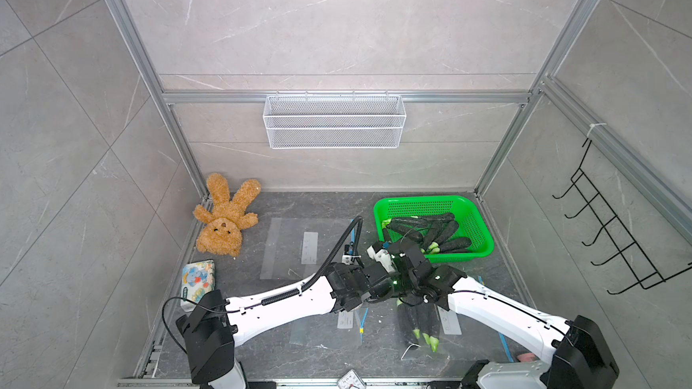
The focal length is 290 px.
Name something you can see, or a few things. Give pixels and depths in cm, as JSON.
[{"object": "small white clock", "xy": [352, 386], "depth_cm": 75.4}]
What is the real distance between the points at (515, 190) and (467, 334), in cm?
56.8
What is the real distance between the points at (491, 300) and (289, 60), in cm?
80.9
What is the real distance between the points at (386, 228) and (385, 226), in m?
0.009
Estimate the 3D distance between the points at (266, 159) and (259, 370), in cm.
74.3
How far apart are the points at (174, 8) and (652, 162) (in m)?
1.189
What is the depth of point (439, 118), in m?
1.016
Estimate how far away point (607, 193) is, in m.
0.715
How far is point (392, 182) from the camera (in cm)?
124.2
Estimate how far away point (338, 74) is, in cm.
89.3
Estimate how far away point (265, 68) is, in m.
0.878
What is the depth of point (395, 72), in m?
0.889
